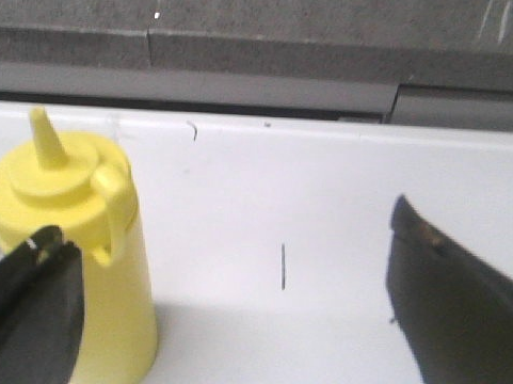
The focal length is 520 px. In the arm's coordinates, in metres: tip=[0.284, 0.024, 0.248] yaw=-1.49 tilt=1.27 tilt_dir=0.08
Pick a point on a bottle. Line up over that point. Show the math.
Bottle: at (66, 180)
Going straight down, the gripper lands: below the picture
Gap right in the picture: about -0.065 m
Gap up in the picture: about 0.076 m
Picture right, in the arm's axes = (cos(yaw), sin(yaw)) = (cos(-1.49), sin(-1.49)) = (0.081, -0.997)
Picture up, in the arm's axes = (-sin(yaw), cos(yaw)) = (0.997, 0.081)
Move = gap right * picture right + gap up * picture up = -0.065 * (0.081, -0.997) + 0.076 * (0.997, 0.081) = (0.071, 0.071) m
Goal = tip + move = (0.284, 0.024) + (0.071, 0.071) = (0.355, 0.095) m
Distance to move = sqrt(0.071^2 + 0.071^2) = 0.100 m
Lined up before moving (within 0.02 m)? 0.100 >= 0.02, so no
